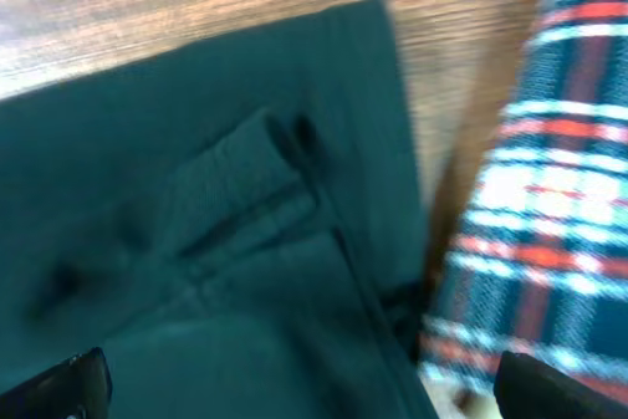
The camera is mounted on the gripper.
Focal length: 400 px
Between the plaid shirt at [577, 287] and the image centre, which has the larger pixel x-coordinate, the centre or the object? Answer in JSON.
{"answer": "the object"}
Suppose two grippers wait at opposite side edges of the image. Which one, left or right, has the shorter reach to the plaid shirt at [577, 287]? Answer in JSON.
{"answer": "right"}
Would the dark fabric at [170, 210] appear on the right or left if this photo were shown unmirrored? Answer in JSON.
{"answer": "left"}
